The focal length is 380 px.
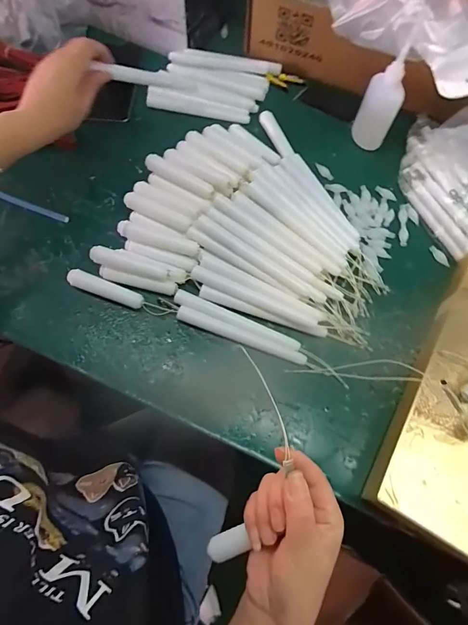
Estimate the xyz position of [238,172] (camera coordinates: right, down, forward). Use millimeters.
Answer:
(5, -179, 492)

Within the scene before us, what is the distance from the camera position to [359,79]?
593mm

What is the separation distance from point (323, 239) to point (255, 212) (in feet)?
0.293

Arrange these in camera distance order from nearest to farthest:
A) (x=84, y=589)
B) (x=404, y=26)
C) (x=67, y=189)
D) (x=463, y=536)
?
(x=84, y=589) → (x=463, y=536) → (x=404, y=26) → (x=67, y=189)

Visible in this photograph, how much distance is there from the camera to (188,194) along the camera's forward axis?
18.83 inches

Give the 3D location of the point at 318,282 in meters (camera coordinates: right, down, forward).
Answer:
(0.099, -0.035, 0.448)

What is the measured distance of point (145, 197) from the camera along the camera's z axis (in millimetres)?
483

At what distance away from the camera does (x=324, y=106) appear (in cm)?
60.5

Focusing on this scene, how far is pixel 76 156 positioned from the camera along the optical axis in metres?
0.552

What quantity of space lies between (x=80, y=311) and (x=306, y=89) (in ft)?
1.611

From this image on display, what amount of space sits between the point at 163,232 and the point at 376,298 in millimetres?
273

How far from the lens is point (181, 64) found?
1.991 feet

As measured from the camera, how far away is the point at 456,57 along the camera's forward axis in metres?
0.440

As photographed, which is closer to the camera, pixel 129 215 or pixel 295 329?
pixel 295 329

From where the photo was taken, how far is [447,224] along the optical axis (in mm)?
494

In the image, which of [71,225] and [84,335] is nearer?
[84,335]

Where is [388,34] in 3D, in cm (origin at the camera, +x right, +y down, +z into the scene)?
(18.7, -33.6, 46.7)

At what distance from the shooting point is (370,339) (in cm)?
44.7

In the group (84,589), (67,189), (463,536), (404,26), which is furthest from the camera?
(67,189)

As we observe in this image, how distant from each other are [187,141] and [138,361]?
0.286 m

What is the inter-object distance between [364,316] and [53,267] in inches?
14.97

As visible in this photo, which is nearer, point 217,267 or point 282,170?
point 217,267

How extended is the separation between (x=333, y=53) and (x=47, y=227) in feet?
1.589
